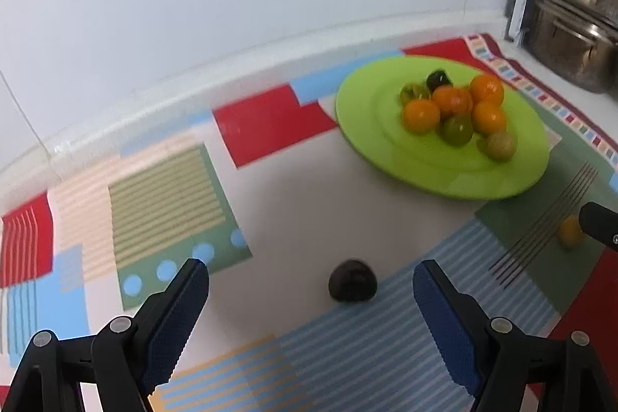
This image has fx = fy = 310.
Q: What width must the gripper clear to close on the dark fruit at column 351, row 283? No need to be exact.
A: 3 centimetres
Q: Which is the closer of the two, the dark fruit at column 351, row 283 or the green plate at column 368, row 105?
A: The dark fruit
